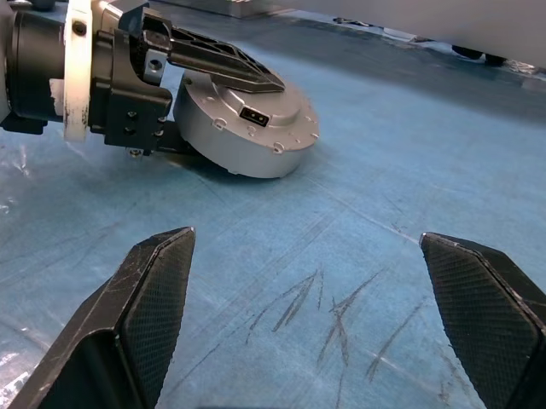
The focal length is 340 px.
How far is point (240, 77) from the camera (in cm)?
19.2
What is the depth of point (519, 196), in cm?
22.4
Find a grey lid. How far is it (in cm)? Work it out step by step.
Position in the image: (255, 115)
Edge pixels: (175, 118), (317, 135)
Size in the image = sqrt((317 - 175)**2 + (135 - 118)**2) = 143 px
Physical size ~ 8.9 cm
Distance = focal length * physical size / size in the image = 340 * 8.9 / 143 = 21.2 cm
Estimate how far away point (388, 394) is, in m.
0.117
